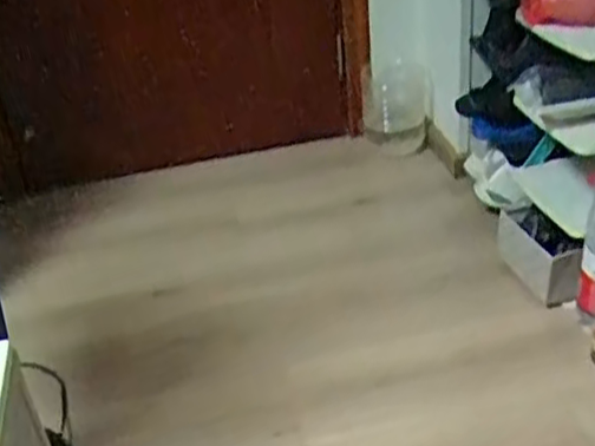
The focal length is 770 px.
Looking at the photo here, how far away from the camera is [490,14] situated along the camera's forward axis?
5.007ft

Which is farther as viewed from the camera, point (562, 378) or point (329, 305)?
point (329, 305)

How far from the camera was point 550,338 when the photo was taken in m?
1.279

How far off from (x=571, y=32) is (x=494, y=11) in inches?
15.50

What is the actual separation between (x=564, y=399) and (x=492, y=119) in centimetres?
61.8

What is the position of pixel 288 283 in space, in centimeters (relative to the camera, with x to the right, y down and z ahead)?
(-1.7, 11.5, 146.1)

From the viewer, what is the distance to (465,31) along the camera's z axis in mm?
1593

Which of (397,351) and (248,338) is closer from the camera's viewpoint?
(397,351)

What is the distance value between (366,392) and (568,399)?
12.11 inches

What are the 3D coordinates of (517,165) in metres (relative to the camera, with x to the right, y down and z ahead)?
(0.420, -0.109, 1.472)

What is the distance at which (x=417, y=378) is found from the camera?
46.33 inches

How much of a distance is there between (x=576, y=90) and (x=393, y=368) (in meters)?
0.519

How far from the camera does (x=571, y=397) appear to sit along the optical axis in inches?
46.11

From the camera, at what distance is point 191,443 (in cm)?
117.0

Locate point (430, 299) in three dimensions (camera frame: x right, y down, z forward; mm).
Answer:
(239, 137, 1388)

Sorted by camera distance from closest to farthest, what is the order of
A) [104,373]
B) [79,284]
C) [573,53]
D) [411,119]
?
[573,53] → [104,373] → [79,284] → [411,119]

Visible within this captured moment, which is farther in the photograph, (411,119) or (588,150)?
(411,119)

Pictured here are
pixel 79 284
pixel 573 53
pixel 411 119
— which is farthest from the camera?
pixel 411 119

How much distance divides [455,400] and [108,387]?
1.813 ft

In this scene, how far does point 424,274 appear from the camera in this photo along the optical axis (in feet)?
4.818

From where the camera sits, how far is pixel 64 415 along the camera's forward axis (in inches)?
48.17

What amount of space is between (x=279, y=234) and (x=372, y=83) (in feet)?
1.653

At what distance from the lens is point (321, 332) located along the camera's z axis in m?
1.339
